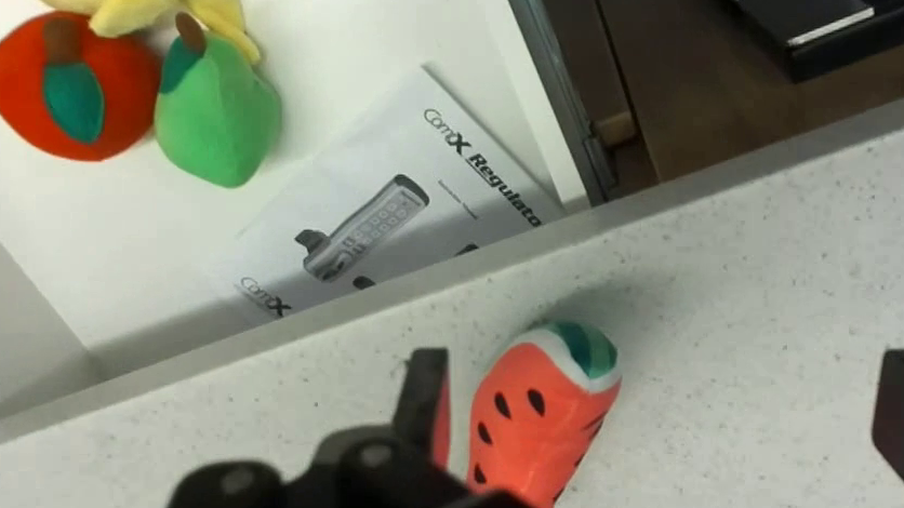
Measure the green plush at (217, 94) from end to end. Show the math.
Physical size ≈ 7.0 cm
Opposite edges: (175, 164), (242, 55)
Apparent size = √((242 − 175)² + (164 − 55)²) = 128 px
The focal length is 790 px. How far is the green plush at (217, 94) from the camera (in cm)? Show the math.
Depth = focal length × physical size ÷ apparent size = 790 × 7.0 ÷ 128 = 43.2 cm
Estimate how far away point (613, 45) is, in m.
0.639
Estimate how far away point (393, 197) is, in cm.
49.2
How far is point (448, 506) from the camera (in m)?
0.098
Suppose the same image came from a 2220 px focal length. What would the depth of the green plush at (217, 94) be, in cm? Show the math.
Depth = focal length × physical size ÷ apparent size = 2220 × 7.0 ÷ 128 = 121.4 cm
